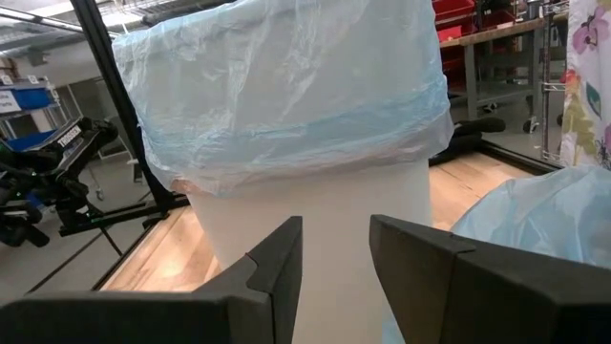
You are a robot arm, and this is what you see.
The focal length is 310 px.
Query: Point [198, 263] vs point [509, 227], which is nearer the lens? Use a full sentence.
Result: Looking at point [198, 263] and point [509, 227], what sits nearer the lens is point [509, 227].
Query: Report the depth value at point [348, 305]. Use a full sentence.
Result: As far as I can tell, point [348, 305] is 25.5 cm from the camera.
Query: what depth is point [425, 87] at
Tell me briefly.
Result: Point [425, 87] appears at a camera distance of 18.2 cm.
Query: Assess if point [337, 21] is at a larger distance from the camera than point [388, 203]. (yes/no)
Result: no
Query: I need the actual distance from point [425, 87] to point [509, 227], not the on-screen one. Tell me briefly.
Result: The estimated distance from point [509, 227] to point [425, 87] is 11.1 cm.
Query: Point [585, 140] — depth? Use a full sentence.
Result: Relative to the camera, point [585, 140] sits at a depth of 129.1 cm.
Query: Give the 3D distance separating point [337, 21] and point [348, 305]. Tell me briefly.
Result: Between point [337, 21] and point [348, 305], the distance is 21.2 cm.
